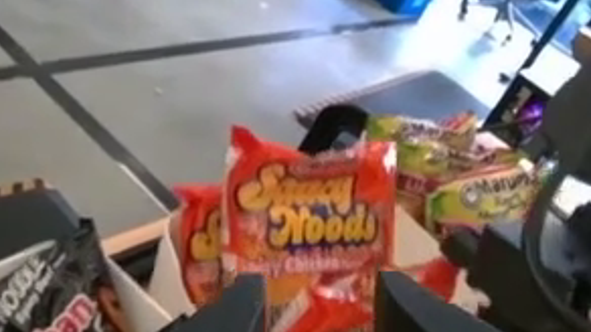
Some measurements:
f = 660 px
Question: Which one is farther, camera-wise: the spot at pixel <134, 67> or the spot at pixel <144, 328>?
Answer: spot at pixel <134, 67>

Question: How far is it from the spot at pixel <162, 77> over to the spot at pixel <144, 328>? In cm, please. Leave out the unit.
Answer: 220

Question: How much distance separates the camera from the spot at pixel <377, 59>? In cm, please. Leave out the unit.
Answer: 360

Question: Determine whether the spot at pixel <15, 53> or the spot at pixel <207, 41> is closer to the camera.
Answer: spot at pixel <15, 53>

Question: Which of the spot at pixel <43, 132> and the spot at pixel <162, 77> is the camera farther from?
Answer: spot at pixel <162, 77>

